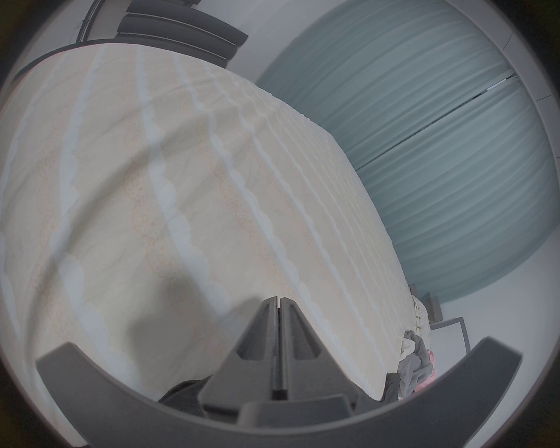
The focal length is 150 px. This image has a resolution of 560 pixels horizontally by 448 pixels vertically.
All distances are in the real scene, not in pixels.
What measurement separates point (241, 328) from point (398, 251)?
162.8 cm

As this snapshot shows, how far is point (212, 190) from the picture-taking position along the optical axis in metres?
0.129

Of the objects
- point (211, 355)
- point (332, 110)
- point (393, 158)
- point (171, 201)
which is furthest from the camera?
point (332, 110)

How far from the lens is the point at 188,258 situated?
0.309 feet

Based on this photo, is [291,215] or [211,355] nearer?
[211,355]

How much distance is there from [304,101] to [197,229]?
72.05 inches

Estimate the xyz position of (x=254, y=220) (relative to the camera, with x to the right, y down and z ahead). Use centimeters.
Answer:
(-2.5, -0.3, 15.1)

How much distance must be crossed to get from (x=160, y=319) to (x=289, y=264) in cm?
12.5

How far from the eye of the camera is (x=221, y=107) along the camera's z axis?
0.640 feet

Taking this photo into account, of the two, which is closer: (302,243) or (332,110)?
(302,243)

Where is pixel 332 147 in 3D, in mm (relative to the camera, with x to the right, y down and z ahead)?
(284, -412, 736)

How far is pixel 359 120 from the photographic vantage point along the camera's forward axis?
1097mm

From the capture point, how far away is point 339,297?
0.660ft

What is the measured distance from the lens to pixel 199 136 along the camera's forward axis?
0.464ft

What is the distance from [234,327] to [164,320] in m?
0.048

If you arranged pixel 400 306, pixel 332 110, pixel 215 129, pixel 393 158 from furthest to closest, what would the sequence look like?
1. pixel 332 110
2. pixel 393 158
3. pixel 400 306
4. pixel 215 129

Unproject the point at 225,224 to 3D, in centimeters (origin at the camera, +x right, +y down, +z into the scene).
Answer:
(-4.6, 0.1, 12.7)

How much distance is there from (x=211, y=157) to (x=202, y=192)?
4.8 cm

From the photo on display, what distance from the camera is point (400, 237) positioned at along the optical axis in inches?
45.97

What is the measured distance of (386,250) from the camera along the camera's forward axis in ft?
2.131

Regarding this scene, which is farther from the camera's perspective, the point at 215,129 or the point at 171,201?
the point at 215,129

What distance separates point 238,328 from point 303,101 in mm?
1890

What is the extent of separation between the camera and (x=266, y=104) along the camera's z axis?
1.142 ft
